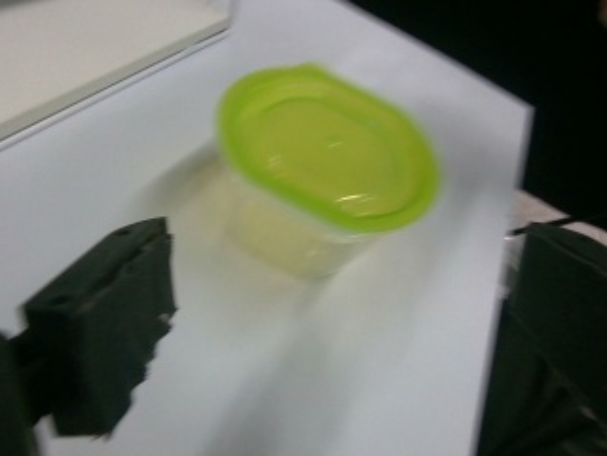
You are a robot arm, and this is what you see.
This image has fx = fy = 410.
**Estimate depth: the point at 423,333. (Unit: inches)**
About 8.4 in from the camera.

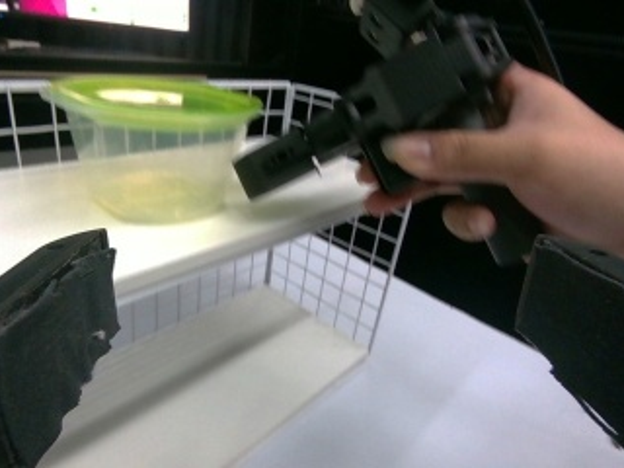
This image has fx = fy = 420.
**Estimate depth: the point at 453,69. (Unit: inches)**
About 7.3 in from the camera.

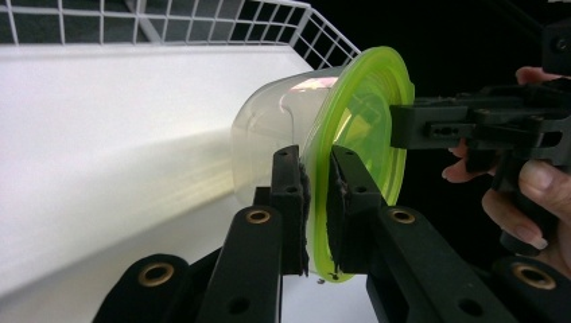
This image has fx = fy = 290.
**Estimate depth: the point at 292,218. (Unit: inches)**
About 3.1 in from the camera.

